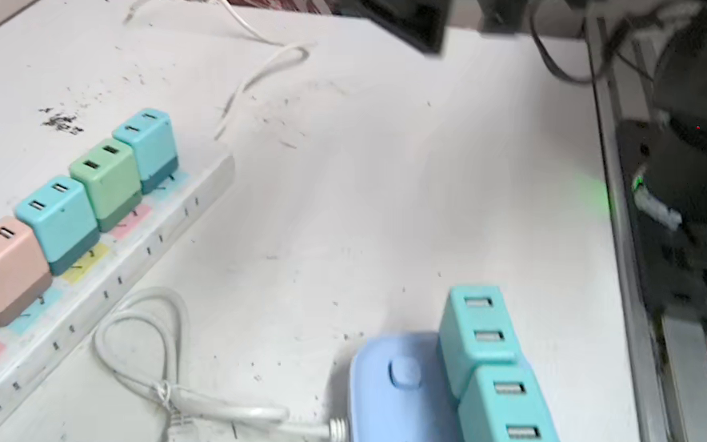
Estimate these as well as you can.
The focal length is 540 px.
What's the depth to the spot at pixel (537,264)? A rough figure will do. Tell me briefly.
About 0.40 meters.
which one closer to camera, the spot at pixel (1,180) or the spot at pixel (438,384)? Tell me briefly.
Should be the spot at pixel (438,384).
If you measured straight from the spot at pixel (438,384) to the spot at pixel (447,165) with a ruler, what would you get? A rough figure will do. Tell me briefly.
I get 0.22 meters.
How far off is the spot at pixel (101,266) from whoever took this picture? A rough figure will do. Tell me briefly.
It's 0.34 meters away.
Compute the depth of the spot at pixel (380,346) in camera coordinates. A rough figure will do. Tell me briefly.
It's roughly 0.31 meters from the lens.
